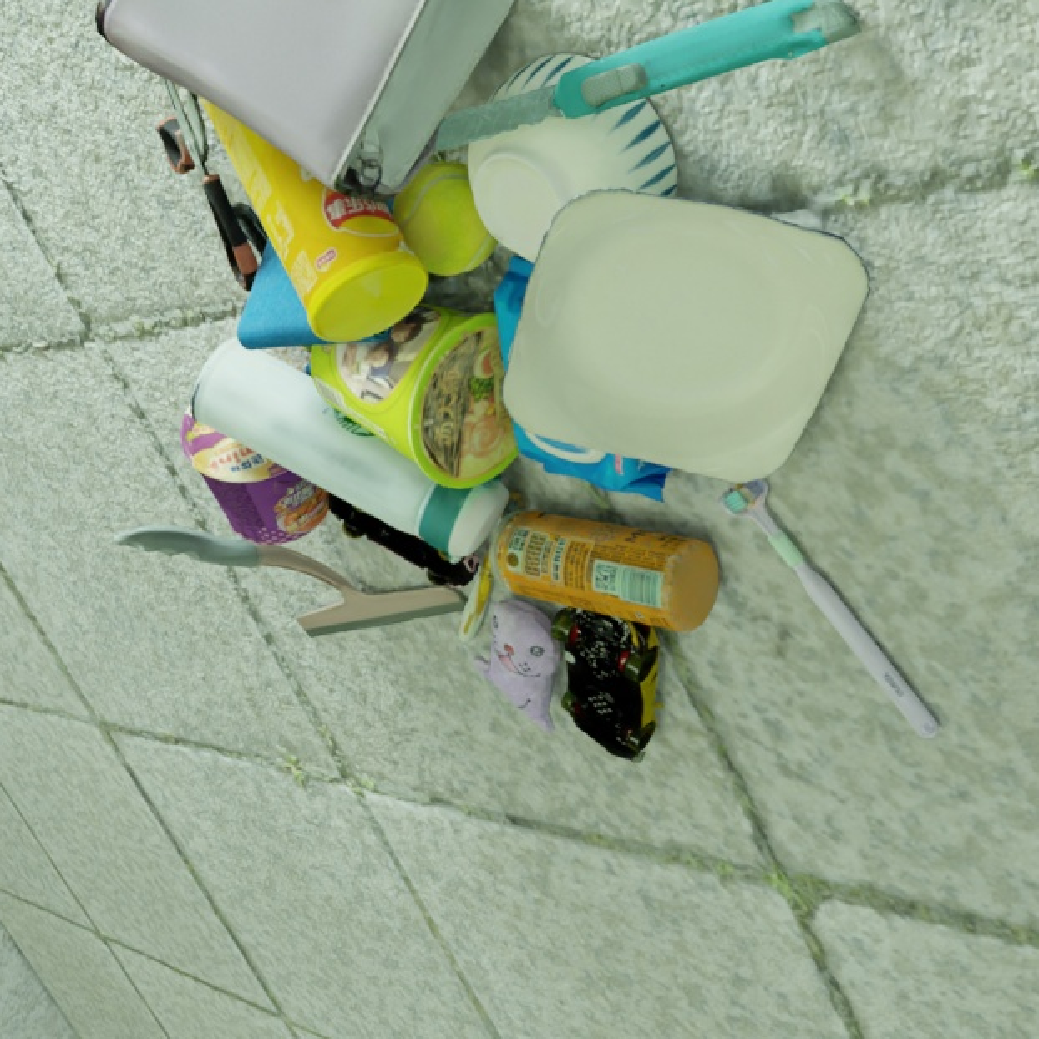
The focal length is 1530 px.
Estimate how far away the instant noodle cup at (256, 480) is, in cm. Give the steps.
Endpoints: (180, 432), (327, 518)
Real size ≈ 12.9 cm
Size in the image = sqrt((327 - 180)^2 + (518 - 432)^2) = 170 px
Distance = focal length * real size / size in the image = 1530 * 12.9 / 170 = 116.1 cm
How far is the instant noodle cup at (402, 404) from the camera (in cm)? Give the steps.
Endpoints: (308, 373), (503, 373)
Real size ≈ 12.3 cm
Size in the image = 503 - 308 = 195 px
Distance = focal length * real size / size in the image = 1530 * 12.3 / 195 = 96.5 cm
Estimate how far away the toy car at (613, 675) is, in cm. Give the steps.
Endpoints: (608, 615), (608, 752)
Real size ≈ 9.4 cm
Size in the image = 752 - 615 = 137 px
Distance = focal length * real size / size in the image = 1530 * 9.4 / 137 = 105.0 cm
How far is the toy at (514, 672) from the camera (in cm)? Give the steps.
Endpoints: (506, 599), (548, 730)
Real size ≈ 10.1 cm
Size in the image = sqrt((548 - 506)^2 + (730 - 599)^2) = 138 px
Distance = focal length * real size / size in the image = 1530 * 10.1 / 138 = 112.0 cm
